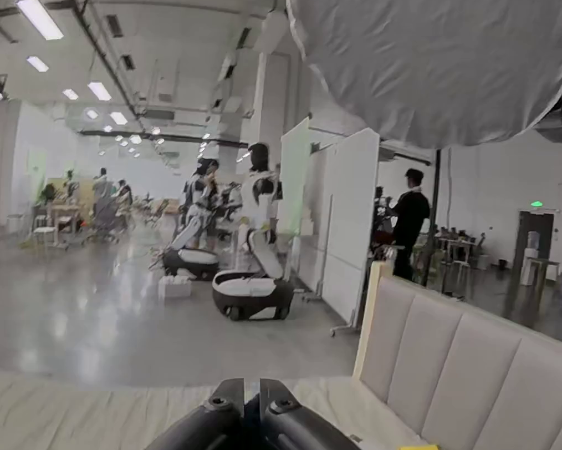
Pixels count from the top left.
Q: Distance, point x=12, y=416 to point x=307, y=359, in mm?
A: 1875
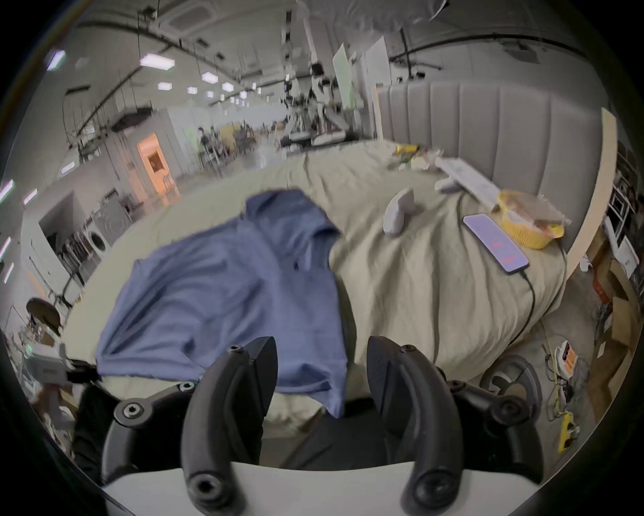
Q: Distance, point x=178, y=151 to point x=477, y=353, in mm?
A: 7918
